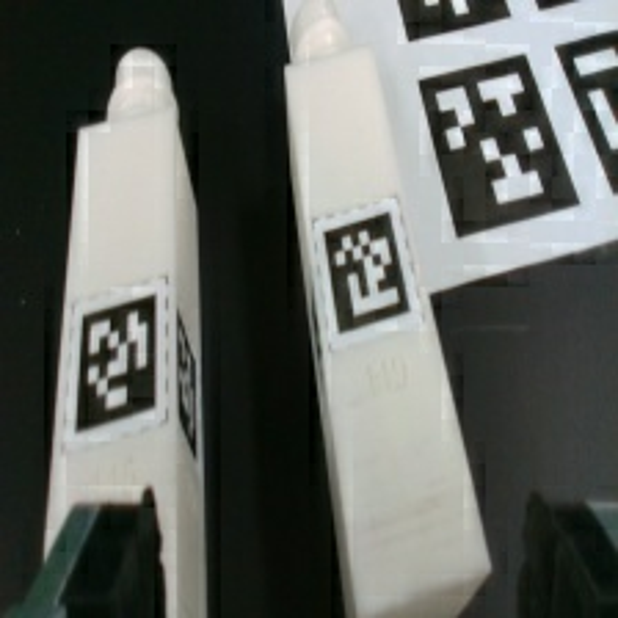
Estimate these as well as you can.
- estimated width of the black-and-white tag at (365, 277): 2.6 centimeters
